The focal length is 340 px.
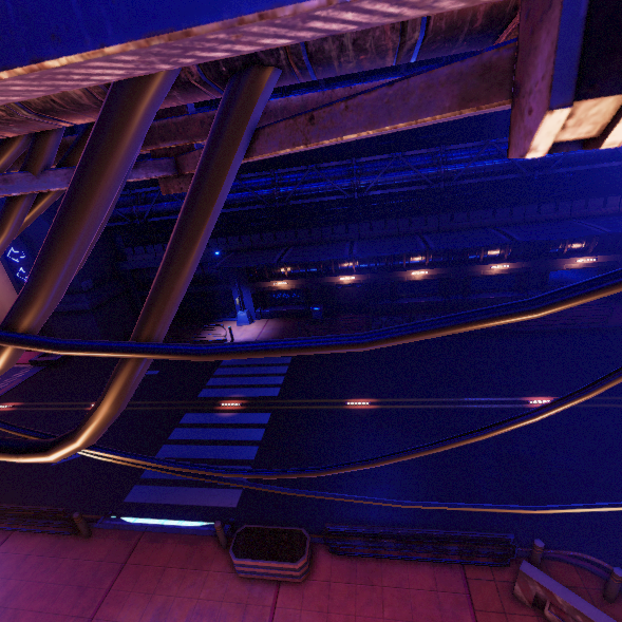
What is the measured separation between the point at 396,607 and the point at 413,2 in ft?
37.7

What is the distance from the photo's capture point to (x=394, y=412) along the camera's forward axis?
15.4 metres

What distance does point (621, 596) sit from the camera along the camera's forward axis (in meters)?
8.18

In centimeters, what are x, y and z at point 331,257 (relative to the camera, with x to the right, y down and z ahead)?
(117, -310, 1956)

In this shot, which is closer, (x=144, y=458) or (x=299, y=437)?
(x=144, y=458)

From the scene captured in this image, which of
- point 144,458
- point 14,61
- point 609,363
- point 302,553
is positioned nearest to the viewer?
point 14,61

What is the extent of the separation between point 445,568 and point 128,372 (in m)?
10.7

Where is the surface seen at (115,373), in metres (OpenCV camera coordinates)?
(-1.41, 0.45, 2.44)

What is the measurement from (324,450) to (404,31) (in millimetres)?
14223

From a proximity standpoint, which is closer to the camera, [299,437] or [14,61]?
[14,61]

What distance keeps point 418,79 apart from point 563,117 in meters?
0.47

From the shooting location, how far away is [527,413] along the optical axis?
7.62 feet

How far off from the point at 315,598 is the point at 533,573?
548 cm

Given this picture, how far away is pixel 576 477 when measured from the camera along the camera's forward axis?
37.3ft

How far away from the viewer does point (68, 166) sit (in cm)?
253

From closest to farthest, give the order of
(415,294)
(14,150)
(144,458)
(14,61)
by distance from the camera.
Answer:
(14,61), (14,150), (144,458), (415,294)

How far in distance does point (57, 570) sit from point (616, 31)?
15.6 meters

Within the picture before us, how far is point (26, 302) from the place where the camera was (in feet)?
6.59

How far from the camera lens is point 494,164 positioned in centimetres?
1908

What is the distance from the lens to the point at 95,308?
79.0 feet

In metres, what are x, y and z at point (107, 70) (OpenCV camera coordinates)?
(-0.52, -0.61, 0.86)

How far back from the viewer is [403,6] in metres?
0.74
